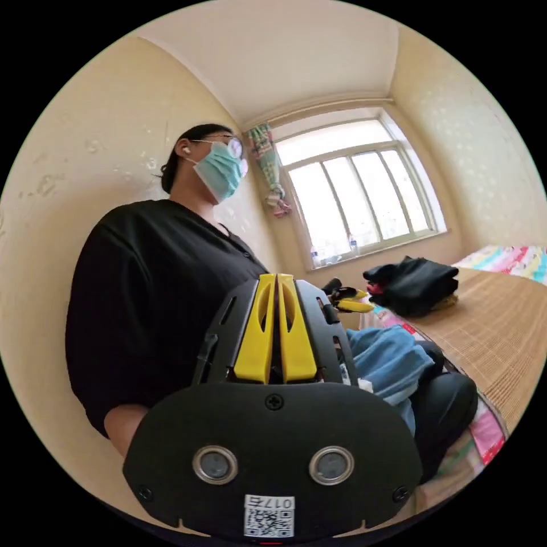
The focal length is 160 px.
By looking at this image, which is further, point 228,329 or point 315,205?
point 315,205

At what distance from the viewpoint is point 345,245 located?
1870 millimetres

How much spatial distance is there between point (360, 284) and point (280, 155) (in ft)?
7.32

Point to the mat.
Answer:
(496, 336)

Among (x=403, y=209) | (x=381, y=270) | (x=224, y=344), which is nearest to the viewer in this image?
(x=224, y=344)

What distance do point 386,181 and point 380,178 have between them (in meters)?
0.08

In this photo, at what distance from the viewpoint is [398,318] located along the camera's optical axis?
652mm

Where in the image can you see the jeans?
(387,353)

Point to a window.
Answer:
(359,188)

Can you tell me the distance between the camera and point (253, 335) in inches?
2.93

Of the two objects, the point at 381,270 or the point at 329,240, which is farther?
the point at 329,240

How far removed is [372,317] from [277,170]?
1954mm

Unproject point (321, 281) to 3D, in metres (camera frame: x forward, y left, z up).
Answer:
(1.867, -0.591, -0.033)

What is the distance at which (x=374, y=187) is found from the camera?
1693 mm

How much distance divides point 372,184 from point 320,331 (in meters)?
2.48

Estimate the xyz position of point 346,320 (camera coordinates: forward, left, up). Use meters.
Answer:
(1.762, -0.894, -0.501)

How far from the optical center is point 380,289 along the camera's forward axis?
0.88 metres

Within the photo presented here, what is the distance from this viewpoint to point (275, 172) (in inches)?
69.72

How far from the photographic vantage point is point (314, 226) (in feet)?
6.50

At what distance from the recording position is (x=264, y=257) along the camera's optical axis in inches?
57.82
